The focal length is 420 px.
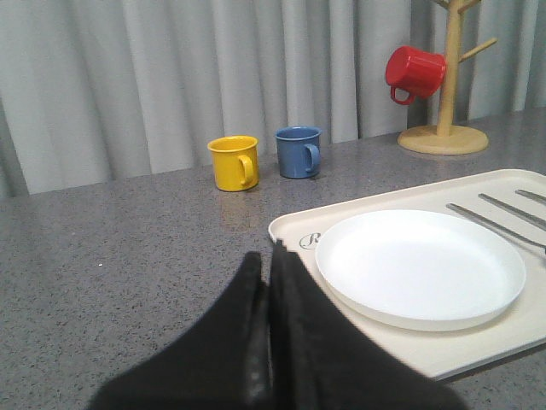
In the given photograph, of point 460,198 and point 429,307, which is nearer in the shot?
point 429,307

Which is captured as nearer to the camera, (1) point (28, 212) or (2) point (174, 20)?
(1) point (28, 212)

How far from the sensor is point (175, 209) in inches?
23.37

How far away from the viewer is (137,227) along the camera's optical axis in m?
0.552

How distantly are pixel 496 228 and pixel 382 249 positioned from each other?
0.135 meters

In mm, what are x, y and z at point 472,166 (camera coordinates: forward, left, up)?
(651, -307, 31)

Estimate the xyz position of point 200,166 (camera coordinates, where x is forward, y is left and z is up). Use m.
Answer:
(0.761, 0.134, 0.035)

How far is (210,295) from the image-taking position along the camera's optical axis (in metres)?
0.399

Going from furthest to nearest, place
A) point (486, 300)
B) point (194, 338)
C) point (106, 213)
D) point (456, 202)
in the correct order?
point (106, 213)
point (456, 202)
point (486, 300)
point (194, 338)

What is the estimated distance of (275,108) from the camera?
30.85 inches

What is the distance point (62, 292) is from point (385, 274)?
0.321 metres

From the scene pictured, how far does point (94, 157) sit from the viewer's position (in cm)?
70.7

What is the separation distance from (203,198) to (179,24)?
0.969 ft

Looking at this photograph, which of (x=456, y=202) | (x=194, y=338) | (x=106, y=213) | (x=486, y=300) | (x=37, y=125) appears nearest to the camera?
(x=194, y=338)

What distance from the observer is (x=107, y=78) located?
27.06 inches

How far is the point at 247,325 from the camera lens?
79 millimetres

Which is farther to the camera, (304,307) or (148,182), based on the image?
(148,182)

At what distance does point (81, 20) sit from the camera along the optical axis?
0.650 metres

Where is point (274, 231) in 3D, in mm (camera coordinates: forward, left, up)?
(495, 0, -54)

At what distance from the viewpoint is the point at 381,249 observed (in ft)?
1.450

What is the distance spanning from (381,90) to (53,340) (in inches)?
26.98

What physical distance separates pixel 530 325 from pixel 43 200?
66.7 cm

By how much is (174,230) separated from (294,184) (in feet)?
0.660
